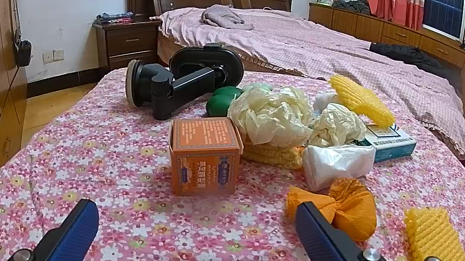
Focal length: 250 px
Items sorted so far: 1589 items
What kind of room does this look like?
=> A bedroom
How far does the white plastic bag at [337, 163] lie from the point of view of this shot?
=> 18.6 centimeters
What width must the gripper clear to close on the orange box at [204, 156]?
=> 4.8 centimeters
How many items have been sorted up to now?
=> 1589 items
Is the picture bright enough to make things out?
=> Yes, it is lit well enough to see the objects clearly, though fine details are a little soft.
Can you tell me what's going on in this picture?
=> An orange box, a black mount-like device, crumpled pale plastic, yellow bumpy wrapping and other small items lie on a flowered cloth, with a bed and wooden furniture behind them.
